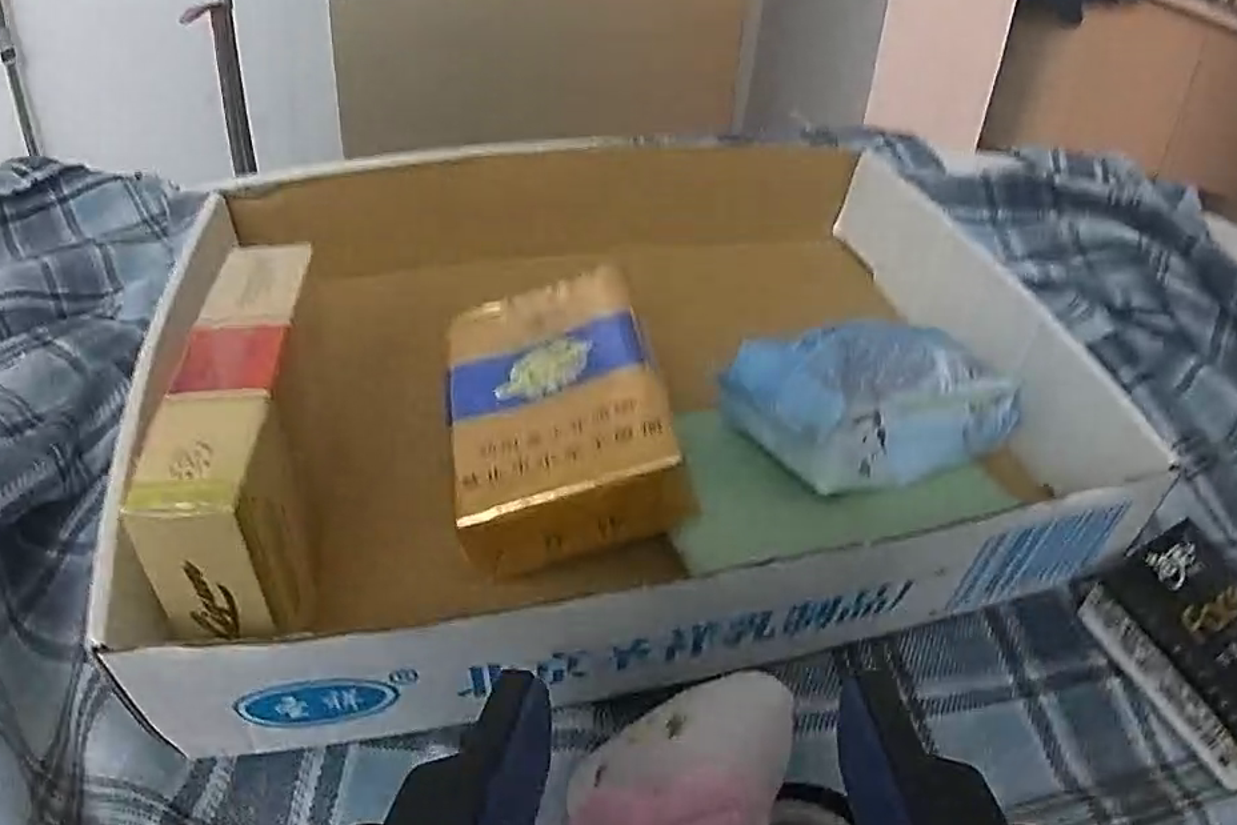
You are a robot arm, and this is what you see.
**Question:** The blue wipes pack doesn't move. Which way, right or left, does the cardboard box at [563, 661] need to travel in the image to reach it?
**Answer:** right

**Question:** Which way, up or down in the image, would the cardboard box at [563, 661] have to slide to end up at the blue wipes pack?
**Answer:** up

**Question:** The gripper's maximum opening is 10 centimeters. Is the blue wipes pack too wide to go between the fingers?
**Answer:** no

